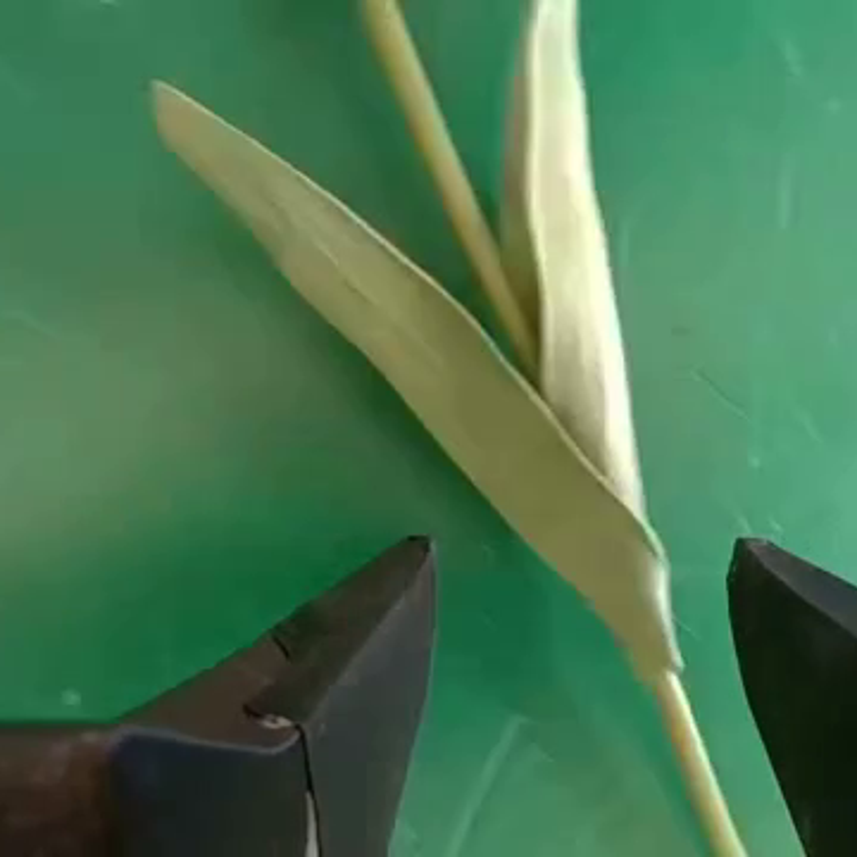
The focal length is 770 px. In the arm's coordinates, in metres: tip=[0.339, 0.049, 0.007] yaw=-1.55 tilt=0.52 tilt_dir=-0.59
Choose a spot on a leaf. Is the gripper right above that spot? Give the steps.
Leaf: at (413, 358)
Going straight down, the gripper lands at: (559, 572)
Gap right in the picture: about -0.022 m
Gap up in the picture: about 0.029 m
Picture right, in the arm's axes = (cos(yaw), sin(yaw)) = (cos(-1.55), sin(-1.55)) = (0.021, -1.000)
Picture up, in the arm's axes = (-sin(yaw), cos(yaw)) = (1.000, 0.021)
Move = gap right * picture right + gap up * picture up = -0.022 * (0.021, -1.000) + 0.029 * (1.000, 0.021) = (0.029, 0.023) m
Target = tip + move = (0.339, 0.049) + (0.029, 0.023) = (0.368, 0.072) m
Length of the move = sqrt(0.029^2 + 0.023^2) = 0.037 m
Lined up (within 0.02 m)? 0.037 >= 0.02, so no
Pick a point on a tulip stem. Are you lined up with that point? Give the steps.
Tulip stem: at (684, 751)
Going straight down, the gripper lands at: (559, 572)
Gap right in the picture: about 0.019 m
Gap up in the picture: about -0.026 m
Picture right, in the arm's axes = (cos(yaw), sin(yaw)) = (cos(-1.55), sin(-1.55)) = (0.021, -1.000)
Picture up, in the arm's axes = (-sin(yaw), cos(yaw)) = (1.000, 0.021)
Move = gap right * picture right + gap up * picture up = 0.019 * (0.021, -1.000) + (-0.026) * (1.000, 0.021) = (-0.026, -0.020) m
Target = tip + move = (0.339, 0.049) + (-0.026, -0.020) = (0.313, 0.029) m
Length of the move = sqrt((-0.026)^2 + (-0.020)^2) = 0.033 m
Lined up (within 0.02 m)? 0.033 >= 0.02, so no
